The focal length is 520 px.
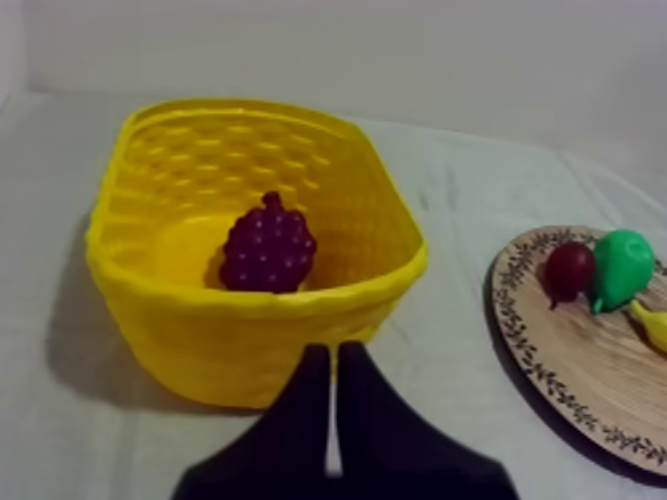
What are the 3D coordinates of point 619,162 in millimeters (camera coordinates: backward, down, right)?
(-772, -149, 489)

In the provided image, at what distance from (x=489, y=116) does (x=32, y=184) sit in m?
0.609

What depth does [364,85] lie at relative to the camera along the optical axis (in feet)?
2.233

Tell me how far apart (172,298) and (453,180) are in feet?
1.473

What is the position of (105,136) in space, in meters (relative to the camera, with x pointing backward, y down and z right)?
(-0.555, -0.135, -0.267)

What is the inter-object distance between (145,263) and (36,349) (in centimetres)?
10.9

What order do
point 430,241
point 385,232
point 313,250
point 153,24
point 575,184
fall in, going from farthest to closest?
point 575,184
point 153,24
point 430,241
point 313,250
point 385,232

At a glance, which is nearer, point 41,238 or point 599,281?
point 41,238

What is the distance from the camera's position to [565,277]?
0.445 m

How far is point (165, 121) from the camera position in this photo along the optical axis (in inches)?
15.24

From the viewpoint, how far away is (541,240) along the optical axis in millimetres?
518

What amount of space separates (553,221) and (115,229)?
0.489 metres

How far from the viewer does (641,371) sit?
39.8 centimetres

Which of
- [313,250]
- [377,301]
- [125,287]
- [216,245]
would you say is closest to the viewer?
[125,287]

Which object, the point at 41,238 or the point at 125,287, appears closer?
the point at 125,287

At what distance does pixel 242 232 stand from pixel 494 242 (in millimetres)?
275

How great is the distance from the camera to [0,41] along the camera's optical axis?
52.2 centimetres

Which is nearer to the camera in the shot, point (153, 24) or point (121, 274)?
point (121, 274)

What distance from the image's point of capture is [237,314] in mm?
237

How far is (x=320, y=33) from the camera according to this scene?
0.634 meters

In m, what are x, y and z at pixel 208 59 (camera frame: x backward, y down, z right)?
(-0.640, -0.255, -0.166)

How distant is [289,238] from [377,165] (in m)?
0.084

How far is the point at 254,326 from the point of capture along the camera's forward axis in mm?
246
